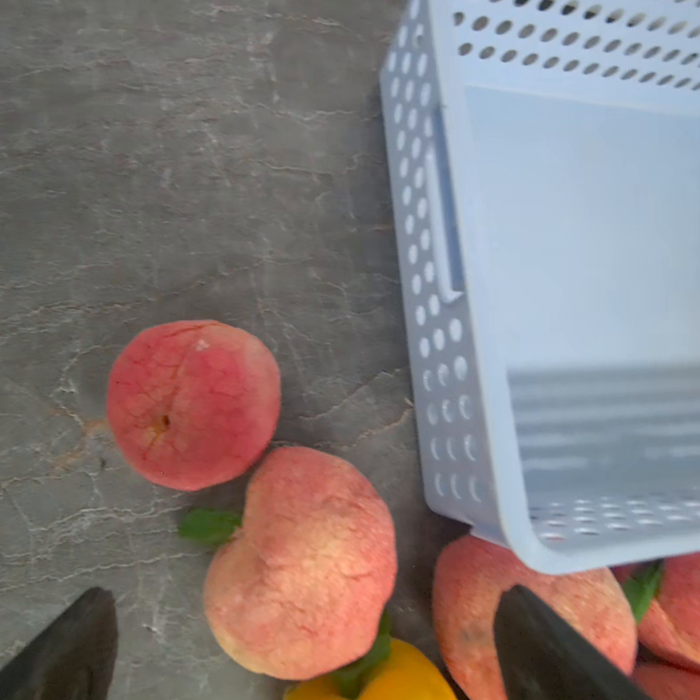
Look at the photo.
planar TCP move to the basket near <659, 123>	9.6in to the right, then 3.2in up
finger-to-red peach near <194, 377> gap	3.2in
